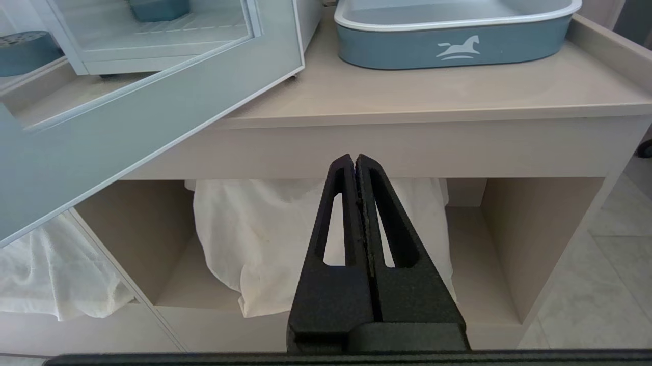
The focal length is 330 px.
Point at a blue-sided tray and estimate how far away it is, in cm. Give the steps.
Position in the image: (453, 30)
Opposite edges: (338, 34), (565, 34)
Size in the image = 565 - 338 = 227 px
Actual size ≈ 31.1 cm
Depth = focal length · actual size / size in the image = 330 · 31.1 / 227 = 45.2 cm
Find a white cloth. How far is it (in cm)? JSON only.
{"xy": [286, 244], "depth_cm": 68.1}
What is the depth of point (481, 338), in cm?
71.2
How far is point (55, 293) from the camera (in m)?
0.79
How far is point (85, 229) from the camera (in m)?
0.60
